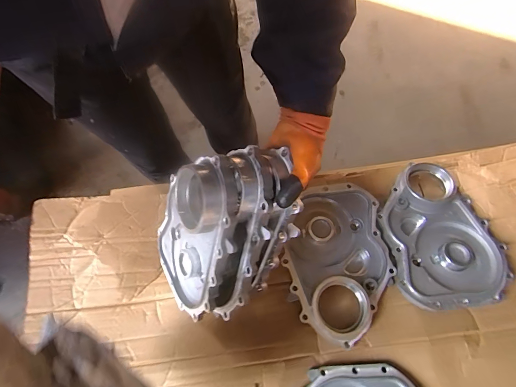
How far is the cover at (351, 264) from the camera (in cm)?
55.1
